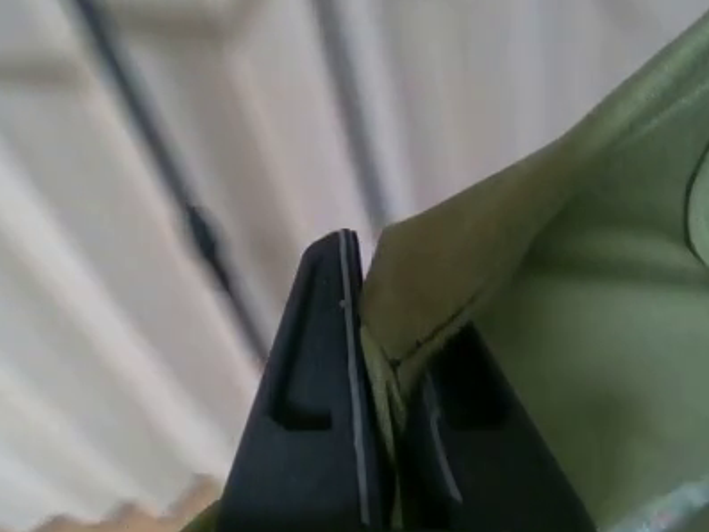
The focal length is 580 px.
Q1. what depth is the spot at pixel (633,13) at
A1. 66.4 centimeters

Q2. What's the length of the vector from the spot at pixel (633,13) to the spot at pixel (447,131)?
A2. 23.4 centimeters

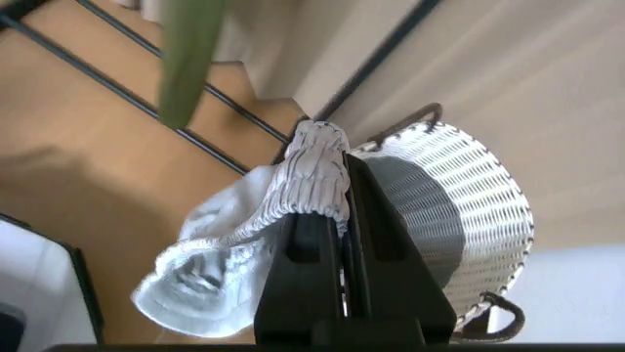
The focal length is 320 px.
Q3. what depth is the spot at pixel (249,15) at
A3. 77.0 centimeters

Q4. What's the length of the vector from the spot at pixel (146,112) to the spot at pixel (249,15)?
A4. 35.0 centimeters

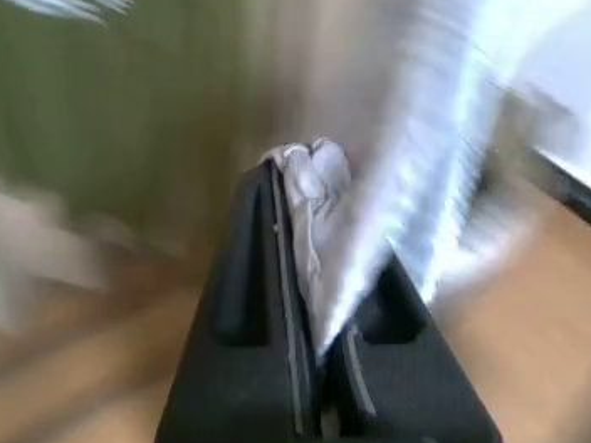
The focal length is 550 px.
Q5. what depth is the spot at pixel (570,125) at
A5. 146.7 centimeters

Q6. What's the length of the vector from the spot at pixel (570,317) to the spot at pixel (586,15)?
A6. 68.5 centimeters

